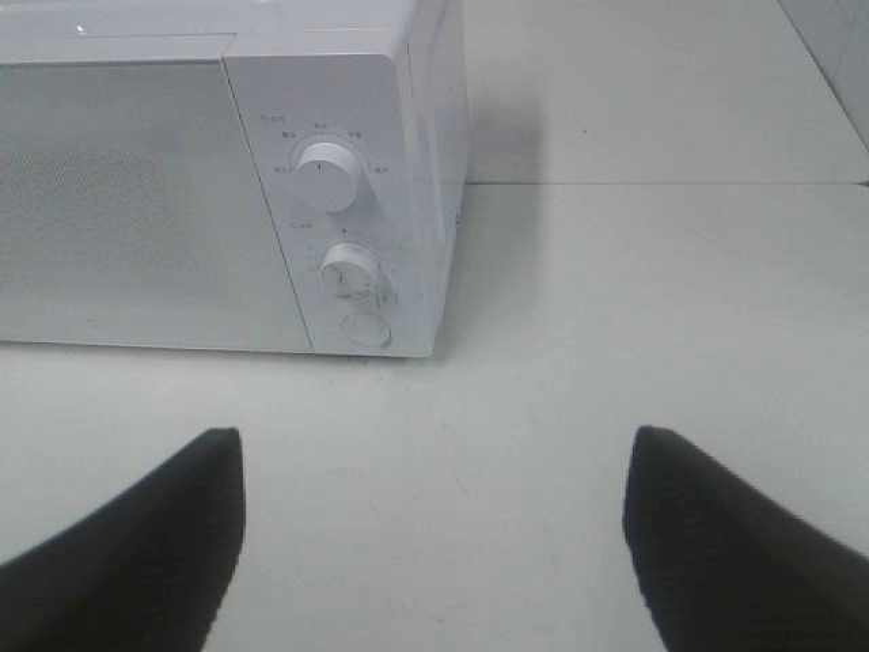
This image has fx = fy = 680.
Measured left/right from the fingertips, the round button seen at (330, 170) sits 5 cm left.
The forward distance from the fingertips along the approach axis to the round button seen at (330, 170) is 27 cm.
